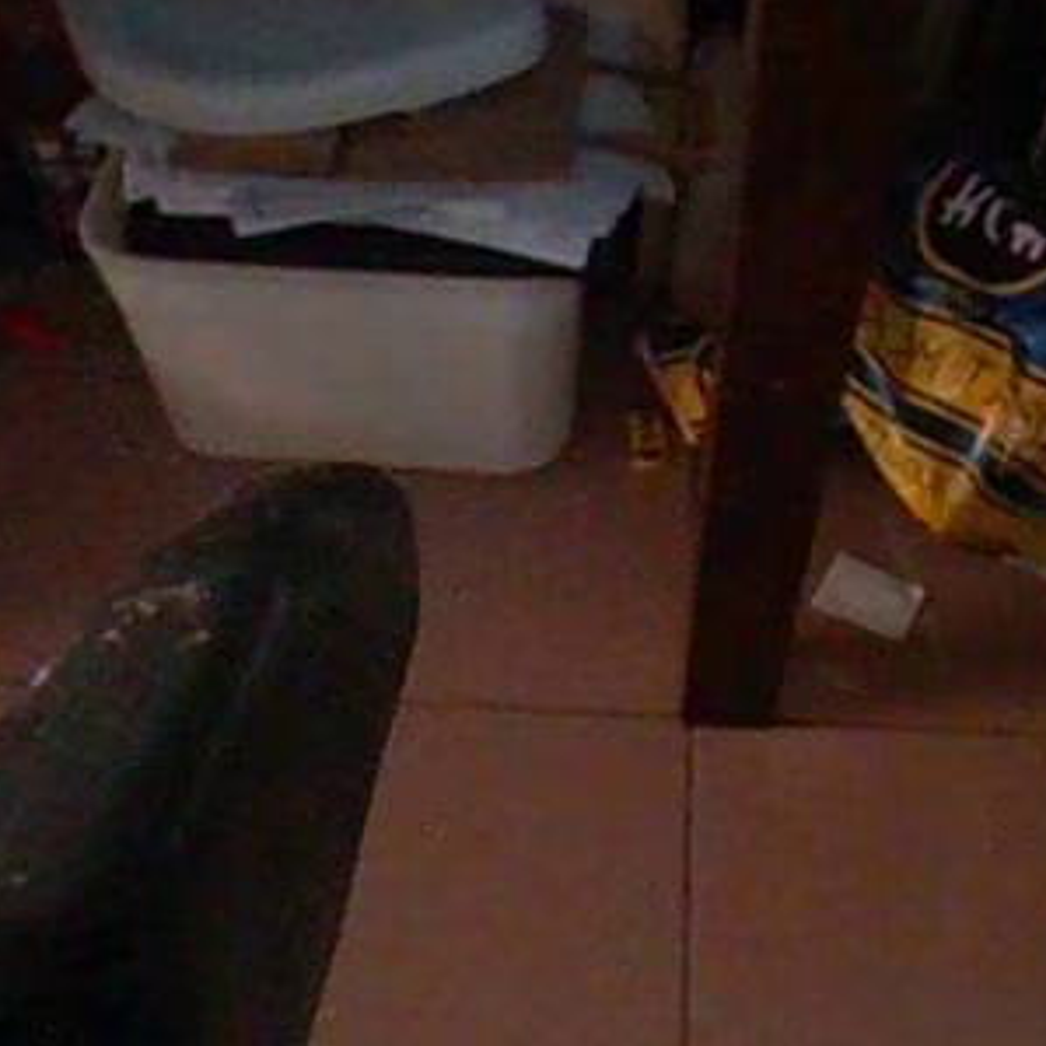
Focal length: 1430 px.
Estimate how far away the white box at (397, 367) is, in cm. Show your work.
Physical size ≈ 30.7 cm
Endpoints: (115, 303), (572, 407)
Size in pixels = √((572 - 115)² + (407 - 303)²) = 469 px
Distance = focal length × physical size / size in pixels = 1430 × 30.7 / 469 = 93.6 cm
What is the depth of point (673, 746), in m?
0.90
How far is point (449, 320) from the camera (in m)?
0.93
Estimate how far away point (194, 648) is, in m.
0.07
